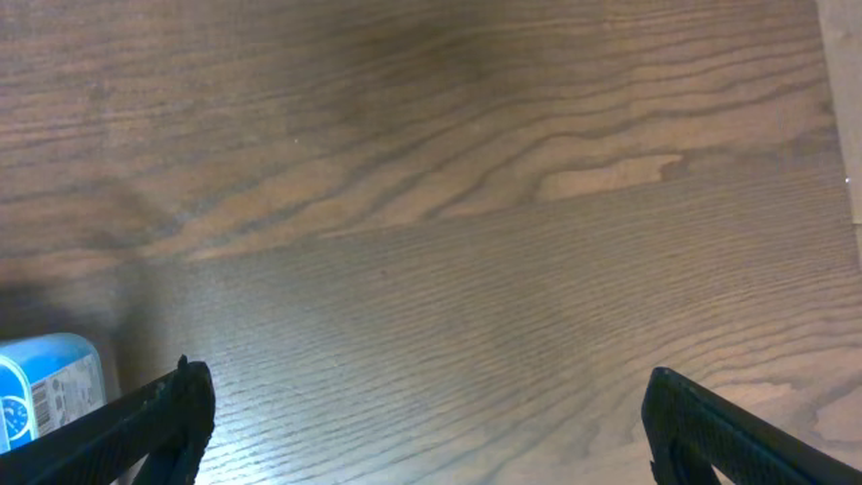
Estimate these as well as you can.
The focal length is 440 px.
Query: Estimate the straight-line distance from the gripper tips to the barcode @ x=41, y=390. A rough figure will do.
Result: 0.20 m
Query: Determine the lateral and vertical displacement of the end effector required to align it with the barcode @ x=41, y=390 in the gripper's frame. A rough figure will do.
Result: left: 0.17 m, then down: 0.07 m
